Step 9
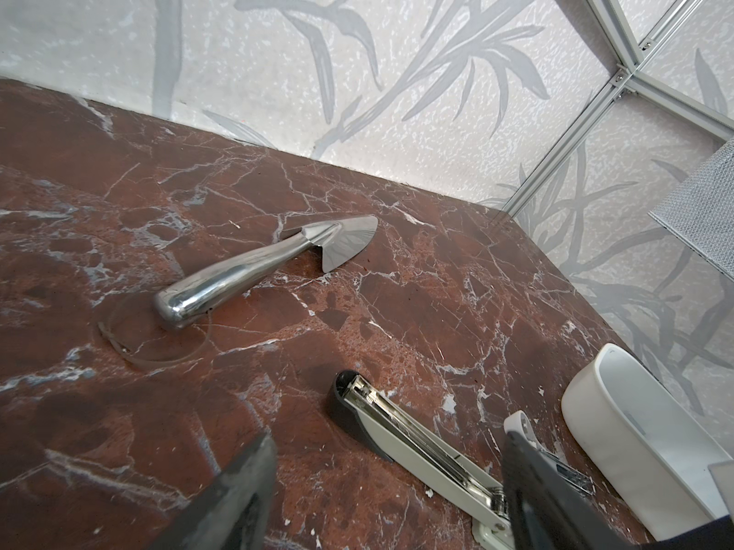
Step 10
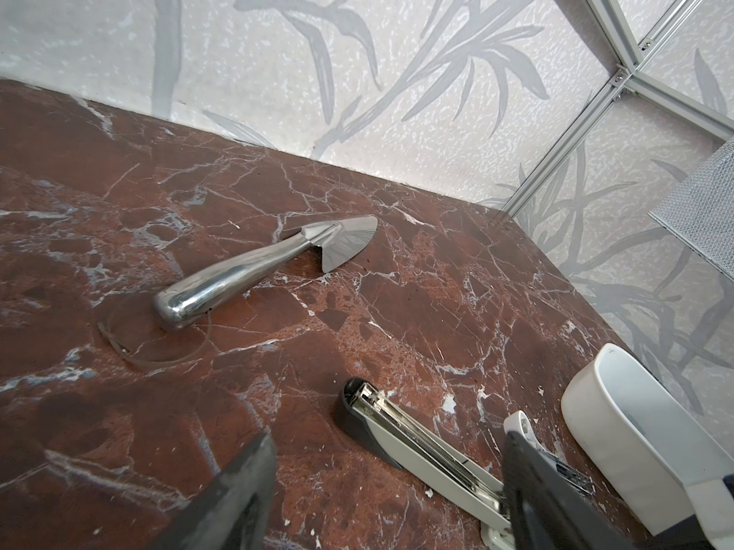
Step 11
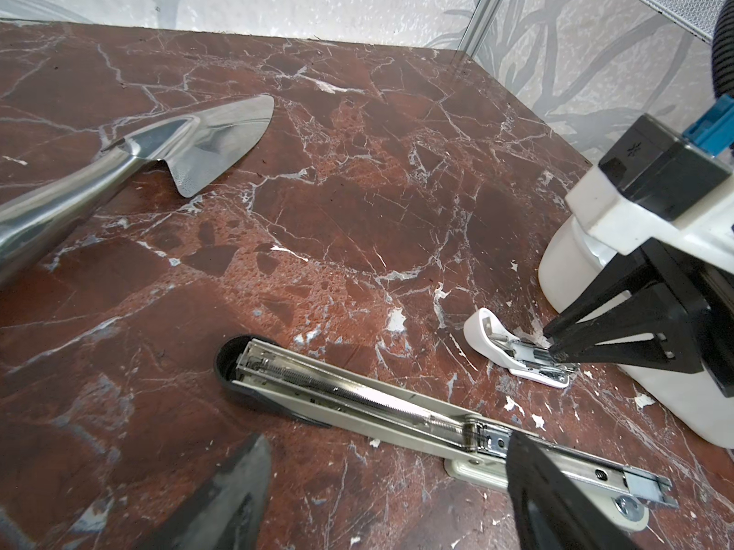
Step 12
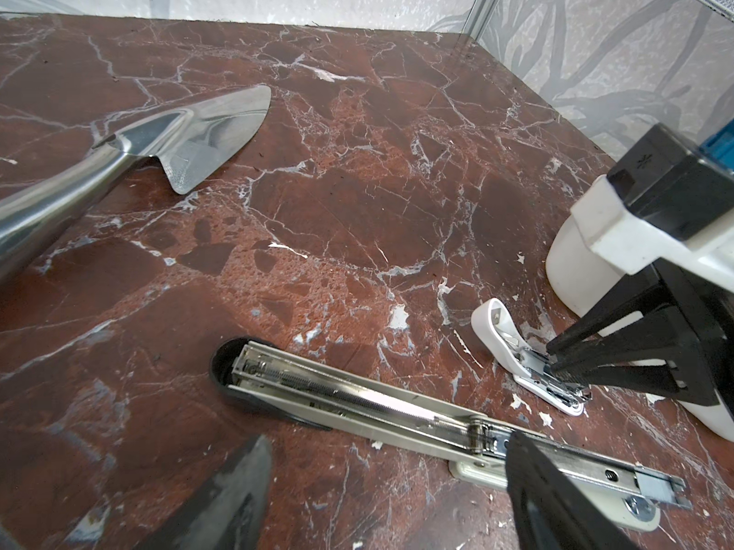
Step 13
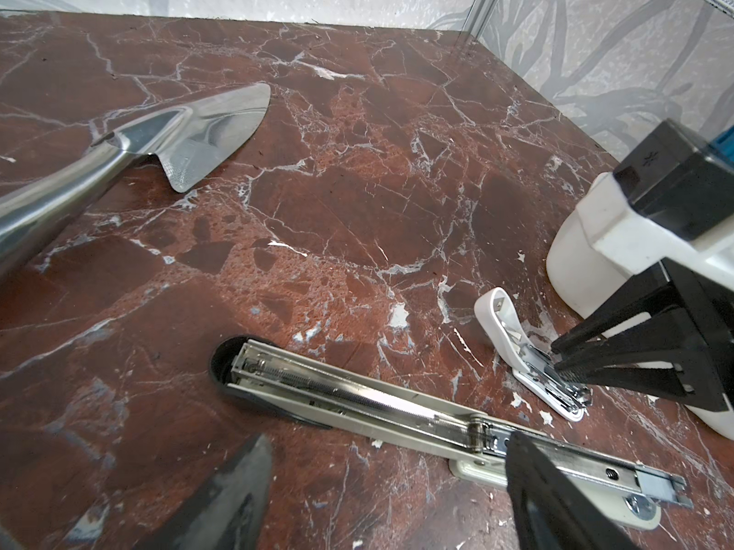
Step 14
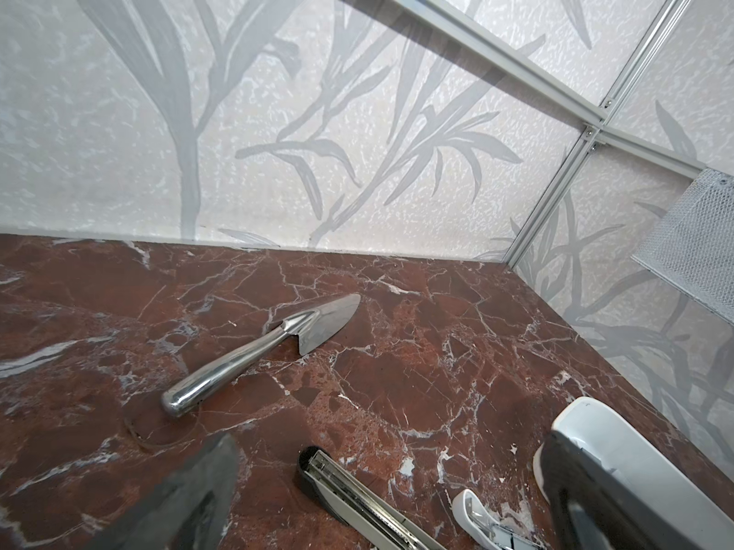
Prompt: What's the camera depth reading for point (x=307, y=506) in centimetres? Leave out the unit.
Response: 27.4

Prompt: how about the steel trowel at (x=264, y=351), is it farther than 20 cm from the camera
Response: Yes

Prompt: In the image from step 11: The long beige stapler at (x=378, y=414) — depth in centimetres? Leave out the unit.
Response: 16.4

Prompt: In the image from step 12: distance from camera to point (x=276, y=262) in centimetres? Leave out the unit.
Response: 21.6

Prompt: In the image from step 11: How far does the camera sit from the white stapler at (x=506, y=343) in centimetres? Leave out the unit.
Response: 22.4

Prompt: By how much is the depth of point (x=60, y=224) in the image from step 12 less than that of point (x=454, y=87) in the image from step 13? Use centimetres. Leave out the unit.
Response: 29.0

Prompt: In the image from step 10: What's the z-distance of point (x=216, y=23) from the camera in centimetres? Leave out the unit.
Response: 35.4

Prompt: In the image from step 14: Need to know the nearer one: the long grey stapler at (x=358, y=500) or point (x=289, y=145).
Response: long grey stapler at (x=358, y=500)

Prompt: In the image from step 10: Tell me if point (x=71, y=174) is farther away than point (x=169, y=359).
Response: Yes

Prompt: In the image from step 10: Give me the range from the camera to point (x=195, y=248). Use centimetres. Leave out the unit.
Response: 26.7

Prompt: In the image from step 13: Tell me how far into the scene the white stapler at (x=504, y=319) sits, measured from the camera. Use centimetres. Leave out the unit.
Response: 21.1

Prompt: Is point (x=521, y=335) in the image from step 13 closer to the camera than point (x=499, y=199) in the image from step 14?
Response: Yes

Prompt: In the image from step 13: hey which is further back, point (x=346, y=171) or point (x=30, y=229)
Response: point (x=346, y=171)

